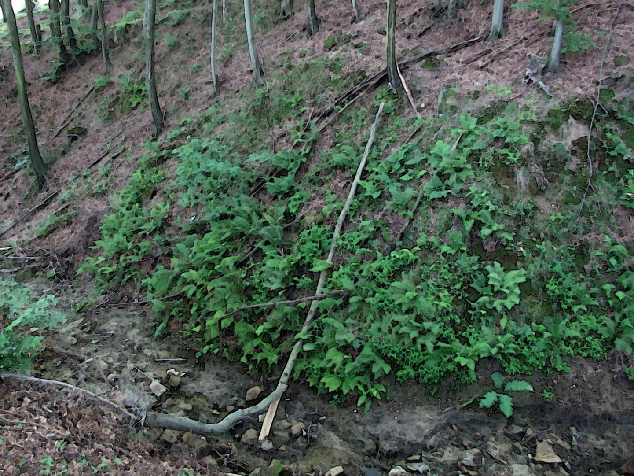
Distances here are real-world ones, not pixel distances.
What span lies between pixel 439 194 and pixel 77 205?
8.62 m

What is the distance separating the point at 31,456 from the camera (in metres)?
4.38

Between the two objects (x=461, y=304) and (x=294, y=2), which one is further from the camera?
(x=294, y=2)

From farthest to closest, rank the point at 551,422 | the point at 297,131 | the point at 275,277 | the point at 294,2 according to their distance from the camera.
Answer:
the point at 294,2 > the point at 297,131 > the point at 275,277 > the point at 551,422

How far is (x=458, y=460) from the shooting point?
18.5 feet

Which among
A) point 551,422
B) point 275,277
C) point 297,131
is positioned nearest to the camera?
point 551,422

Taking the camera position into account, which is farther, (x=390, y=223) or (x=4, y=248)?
(x=4, y=248)

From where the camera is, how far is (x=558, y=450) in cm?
580

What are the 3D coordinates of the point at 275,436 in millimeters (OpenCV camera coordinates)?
(-502, 2348, 5999)

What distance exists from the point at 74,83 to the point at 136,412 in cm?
1364

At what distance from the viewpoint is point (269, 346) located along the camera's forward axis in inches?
277

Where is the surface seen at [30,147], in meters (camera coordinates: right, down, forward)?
(-7.58, -2.40, 12.75)

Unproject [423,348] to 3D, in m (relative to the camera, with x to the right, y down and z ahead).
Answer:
(1.36, 1.43, 6.68)

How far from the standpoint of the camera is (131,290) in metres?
8.94

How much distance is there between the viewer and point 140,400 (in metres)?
6.16

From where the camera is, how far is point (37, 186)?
42.5 ft

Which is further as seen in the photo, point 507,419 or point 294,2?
point 294,2

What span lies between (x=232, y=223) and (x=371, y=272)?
2.65 metres

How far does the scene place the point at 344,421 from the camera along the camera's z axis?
625 centimetres

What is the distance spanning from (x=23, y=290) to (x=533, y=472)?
20.9ft

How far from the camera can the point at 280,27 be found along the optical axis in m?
13.4

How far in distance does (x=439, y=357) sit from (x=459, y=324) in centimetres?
54

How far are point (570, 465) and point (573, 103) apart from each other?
5294 mm
